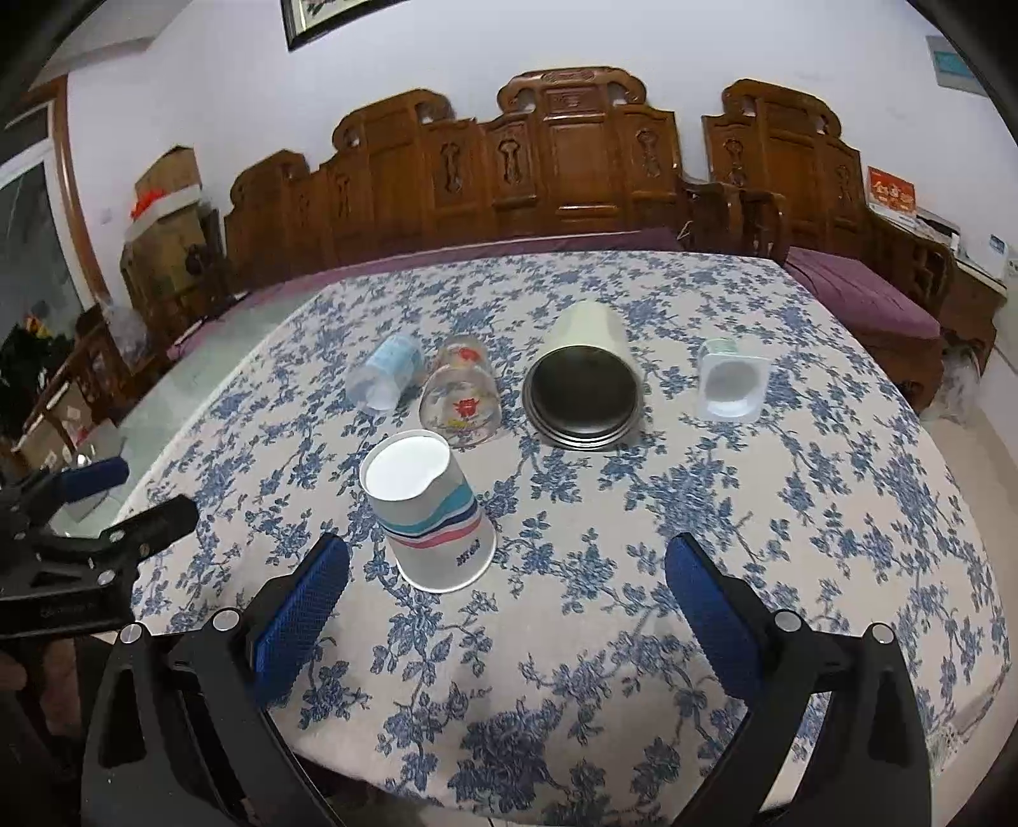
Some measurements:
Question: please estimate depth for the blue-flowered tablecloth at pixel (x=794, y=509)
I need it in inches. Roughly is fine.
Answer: 9 inches.

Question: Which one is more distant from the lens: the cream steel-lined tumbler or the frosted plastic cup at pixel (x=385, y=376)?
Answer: The frosted plastic cup.

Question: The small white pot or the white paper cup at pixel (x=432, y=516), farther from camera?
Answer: The small white pot.

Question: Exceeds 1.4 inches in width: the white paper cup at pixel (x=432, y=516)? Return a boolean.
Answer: True

